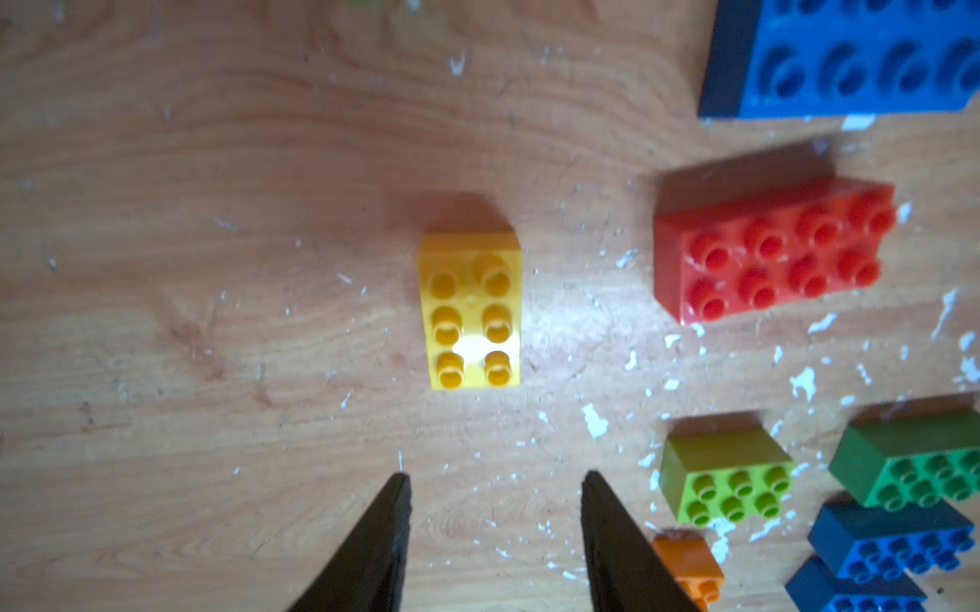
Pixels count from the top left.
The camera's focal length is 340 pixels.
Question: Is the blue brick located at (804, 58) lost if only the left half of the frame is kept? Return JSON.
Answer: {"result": "yes"}

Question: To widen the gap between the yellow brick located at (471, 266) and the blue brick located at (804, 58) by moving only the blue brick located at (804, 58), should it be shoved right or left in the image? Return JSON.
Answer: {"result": "right"}

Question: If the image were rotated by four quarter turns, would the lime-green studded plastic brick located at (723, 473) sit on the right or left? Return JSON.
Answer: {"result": "right"}

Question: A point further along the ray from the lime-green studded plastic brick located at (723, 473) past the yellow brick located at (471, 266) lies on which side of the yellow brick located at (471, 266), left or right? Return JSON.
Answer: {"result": "left"}

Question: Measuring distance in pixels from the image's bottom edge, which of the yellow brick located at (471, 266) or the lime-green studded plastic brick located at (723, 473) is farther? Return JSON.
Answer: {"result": "the yellow brick"}

